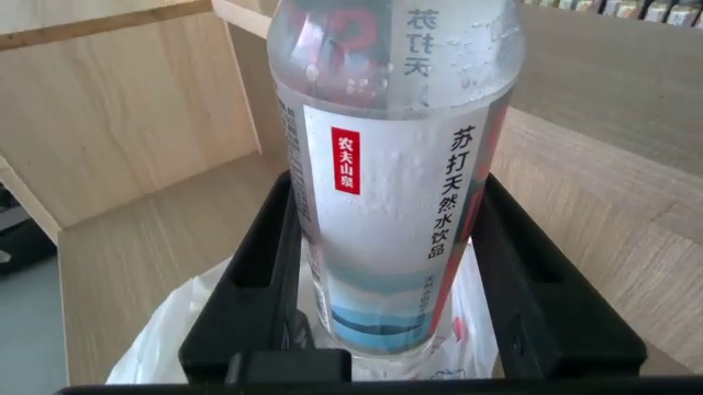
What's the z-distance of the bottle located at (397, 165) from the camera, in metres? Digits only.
0.073

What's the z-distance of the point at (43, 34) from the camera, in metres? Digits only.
0.432

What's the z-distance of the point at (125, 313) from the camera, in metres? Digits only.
0.416

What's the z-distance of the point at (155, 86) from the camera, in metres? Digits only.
0.519

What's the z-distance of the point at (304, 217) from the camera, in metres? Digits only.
0.099

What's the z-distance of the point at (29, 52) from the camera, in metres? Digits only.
0.429

